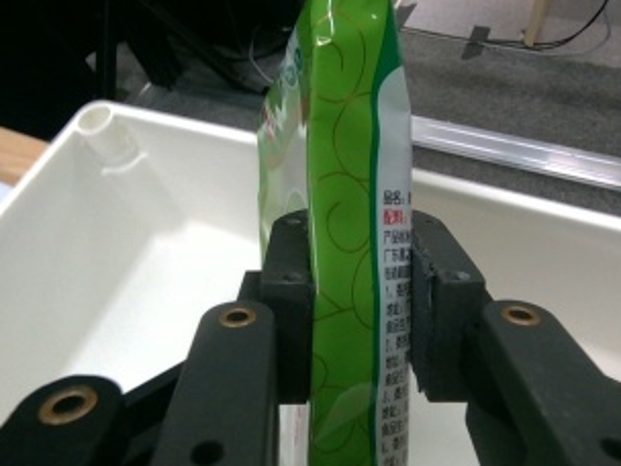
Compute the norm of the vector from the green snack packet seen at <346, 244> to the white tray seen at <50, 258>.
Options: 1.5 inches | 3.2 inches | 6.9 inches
6.9 inches
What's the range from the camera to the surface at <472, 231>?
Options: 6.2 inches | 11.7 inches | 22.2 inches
6.2 inches
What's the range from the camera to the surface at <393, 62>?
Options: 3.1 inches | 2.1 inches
3.1 inches
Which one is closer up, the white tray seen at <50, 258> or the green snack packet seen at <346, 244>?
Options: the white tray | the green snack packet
the green snack packet
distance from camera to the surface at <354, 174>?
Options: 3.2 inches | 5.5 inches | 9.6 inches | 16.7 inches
3.2 inches
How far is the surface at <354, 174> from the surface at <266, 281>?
1.0 inches
